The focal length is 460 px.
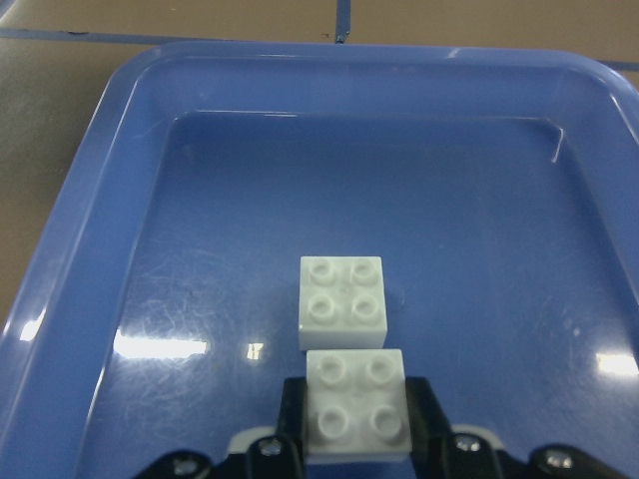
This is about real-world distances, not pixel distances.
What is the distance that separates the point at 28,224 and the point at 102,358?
0.08 m

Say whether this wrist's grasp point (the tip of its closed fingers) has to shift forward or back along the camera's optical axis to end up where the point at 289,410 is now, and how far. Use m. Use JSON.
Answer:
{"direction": "back", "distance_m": 0.026}

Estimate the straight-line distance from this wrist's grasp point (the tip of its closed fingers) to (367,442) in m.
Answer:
0.02

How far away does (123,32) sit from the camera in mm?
308

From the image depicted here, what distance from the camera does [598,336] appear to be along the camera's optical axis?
187 millimetres

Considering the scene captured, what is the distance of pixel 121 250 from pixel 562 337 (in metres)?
0.19

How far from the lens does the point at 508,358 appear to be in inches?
7.12

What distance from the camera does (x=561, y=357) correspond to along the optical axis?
0.18 metres

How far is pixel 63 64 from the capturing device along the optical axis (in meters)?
0.29

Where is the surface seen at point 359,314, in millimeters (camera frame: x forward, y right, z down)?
(165, 14, 27)

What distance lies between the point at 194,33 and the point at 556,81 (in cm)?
22.6

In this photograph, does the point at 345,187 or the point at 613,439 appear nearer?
the point at 613,439

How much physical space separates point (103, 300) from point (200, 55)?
136 millimetres

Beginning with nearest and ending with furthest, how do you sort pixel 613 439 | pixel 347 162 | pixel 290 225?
pixel 613 439, pixel 290 225, pixel 347 162

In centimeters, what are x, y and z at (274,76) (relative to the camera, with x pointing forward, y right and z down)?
(24.8, -2.5, -8.7)

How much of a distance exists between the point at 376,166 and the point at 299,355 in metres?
0.11

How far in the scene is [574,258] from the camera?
20.9 centimetres

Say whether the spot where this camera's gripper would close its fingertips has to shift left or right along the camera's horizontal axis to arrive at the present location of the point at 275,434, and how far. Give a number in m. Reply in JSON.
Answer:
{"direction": "left", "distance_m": 0.024}

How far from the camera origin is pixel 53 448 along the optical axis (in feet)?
0.49

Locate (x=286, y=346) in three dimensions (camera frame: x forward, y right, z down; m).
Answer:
(0.182, -0.014, 0.042)

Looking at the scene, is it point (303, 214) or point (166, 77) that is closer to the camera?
point (303, 214)

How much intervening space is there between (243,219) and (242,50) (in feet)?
0.31

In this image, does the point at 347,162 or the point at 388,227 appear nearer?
the point at 388,227

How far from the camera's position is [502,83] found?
251 mm

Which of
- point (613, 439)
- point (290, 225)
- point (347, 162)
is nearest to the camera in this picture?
point (613, 439)

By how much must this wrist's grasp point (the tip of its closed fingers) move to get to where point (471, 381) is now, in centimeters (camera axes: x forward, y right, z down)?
(1.5, 4.5, -0.4)

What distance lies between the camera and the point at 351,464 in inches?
6.11
